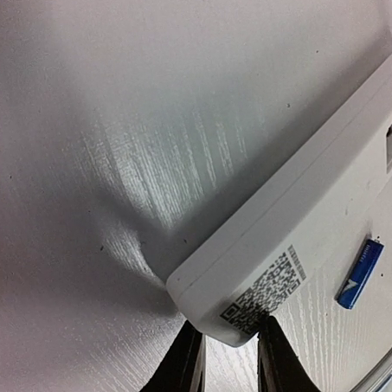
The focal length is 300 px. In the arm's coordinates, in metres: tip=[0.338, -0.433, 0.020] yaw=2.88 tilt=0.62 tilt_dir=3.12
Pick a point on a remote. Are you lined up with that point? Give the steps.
Remote: pixel (307, 206)
Going straight down, the gripper lands at: (228, 331)
Gap right in the picture ≈ 0.018 m
Gap up in the picture ≈ 0.047 m
Picture right, in the arm's axes = (cos(yaw), sin(yaw)) = (cos(2.88), sin(2.88)) = (-0.966, 0.259)
Picture up, in the arm's axes = (-sin(yaw), cos(yaw)) = (-0.259, -0.966)
Move = gap right × picture right + gap up × picture up = 0.018 × (-0.966, 0.259) + 0.047 × (-0.259, -0.966) = (-0.030, -0.041) m
Goal = tip + move = (0.338, -0.433) + (-0.030, -0.041) = (0.308, -0.474) m
Distance to move = √((-0.030)² + (-0.041)²) = 0.051 m
Lined up (within 0.02 m)? 0.051 ≥ 0.02, so no
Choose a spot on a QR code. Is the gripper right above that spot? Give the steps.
QR code: pixel (265, 297)
Going straight down, the gripper lands at: (228, 331)
Gap right in the picture ≈ 0.006 m
Gap up in the picture ≈ 0.021 m
Picture right, in the arm's axes = (cos(yaw), sin(yaw)) = (cos(2.88), sin(2.88)) = (-0.966, 0.259)
Picture up, in the arm's axes = (-sin(yaw), cos(yaw)) = (-0.259, -0.966)
Move = gap right × picture right + gap up × picture up = 0.006 × (-0.966, 0.259) + 0.021 × (-0.259, -0.966) = (-0.011, -0.019) m
Goal = tip + move = (0.338, -0.433) + (-0.011, -0.019) = (0.327, -0.452) m
Distance to move = √((-0.011)² + (-0.019)²) = 0.022 m
Lined up (within 0.02 m)? 0.022 ≥ 0.02, so no
